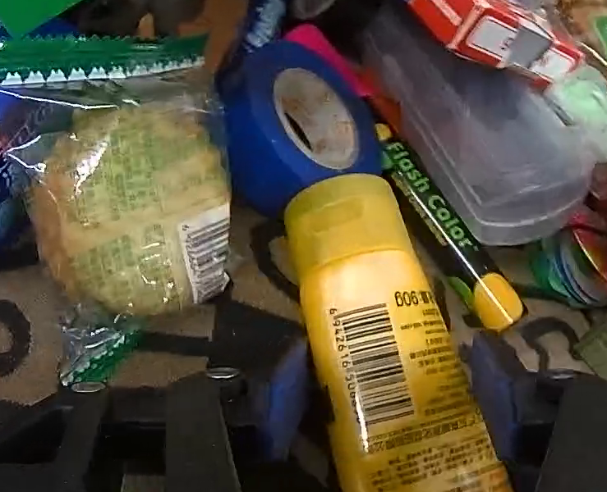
Which is further into the scene, the spot at pixel [489, 9] or the spot at pixel [125, 284]? Reply in plain English. It's the spot at pixel [489, 9].
Report the depth value at the spot at pixel [259, 235]. Reply in plain English. 18.3 centimeters or so.
depth from camera for the spot at pixel [39, 11]
Reply in plain English. Close to 11.4 centimeters.
Looking at this photo, what's the depth of the spot at pixel [376, 204]? Reply in plain English. About 16.1 centimeters.
